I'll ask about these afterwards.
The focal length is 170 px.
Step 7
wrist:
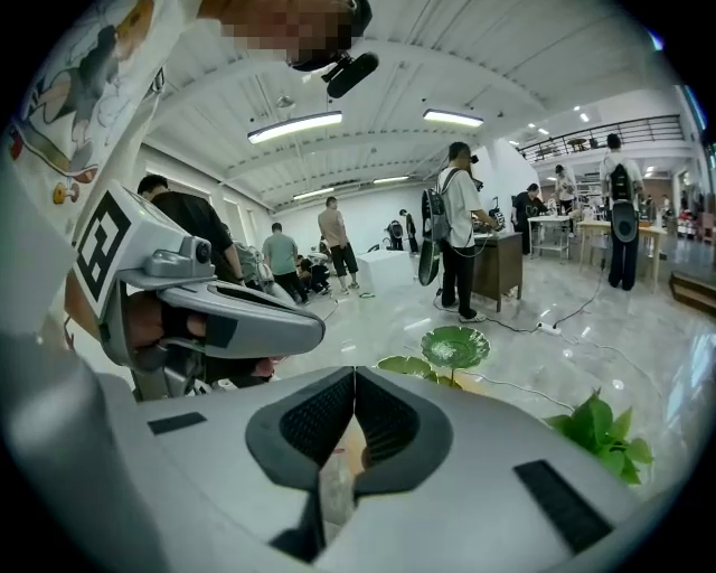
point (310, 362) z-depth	157 cm
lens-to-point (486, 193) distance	328 cm
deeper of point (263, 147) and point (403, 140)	point (403, 140)
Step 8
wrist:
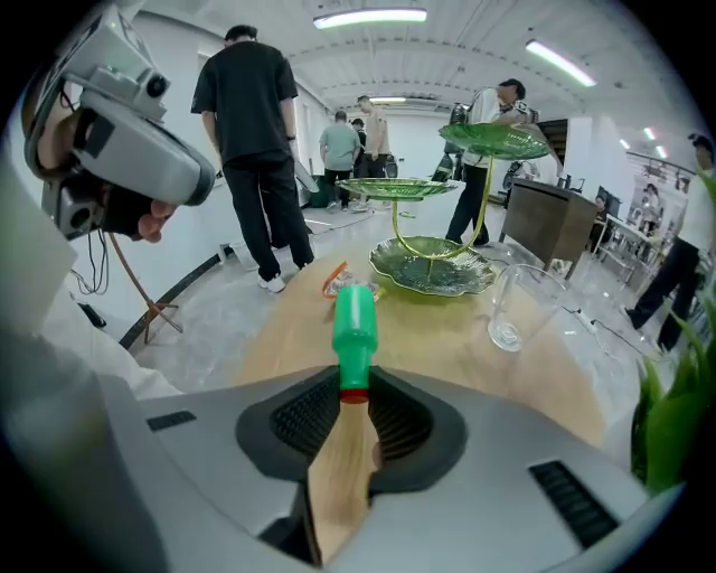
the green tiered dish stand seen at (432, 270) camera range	34 cm
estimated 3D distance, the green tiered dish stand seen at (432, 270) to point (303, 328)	28 cm
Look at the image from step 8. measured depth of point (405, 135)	348 cm
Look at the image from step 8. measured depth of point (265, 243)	95 cm
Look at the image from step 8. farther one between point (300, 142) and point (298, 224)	point (300, 142)
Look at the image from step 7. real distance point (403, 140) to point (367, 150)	84 cm
